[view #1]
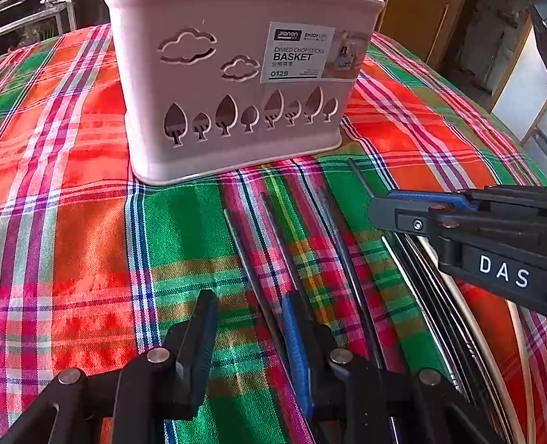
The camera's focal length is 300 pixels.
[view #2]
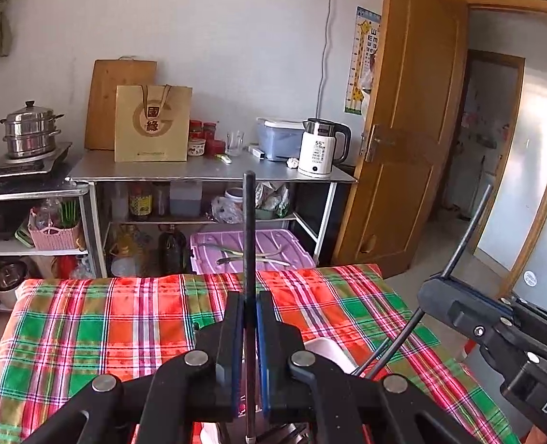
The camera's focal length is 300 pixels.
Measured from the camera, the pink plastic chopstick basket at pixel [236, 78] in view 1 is 0.135 metres away.
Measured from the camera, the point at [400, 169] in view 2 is 1.478 metres away.
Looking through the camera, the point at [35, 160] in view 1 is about 0.152 metres away.
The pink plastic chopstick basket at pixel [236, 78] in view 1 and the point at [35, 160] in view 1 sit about 0.149 metres from each other.
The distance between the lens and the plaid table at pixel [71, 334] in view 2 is 0.367 metres.
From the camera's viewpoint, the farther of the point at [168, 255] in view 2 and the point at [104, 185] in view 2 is the point at [168, 255] in view 2.
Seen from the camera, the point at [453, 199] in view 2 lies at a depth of 3.259 metres.
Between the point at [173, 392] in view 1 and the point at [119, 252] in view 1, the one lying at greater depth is the point at [119, 252] in view 1.
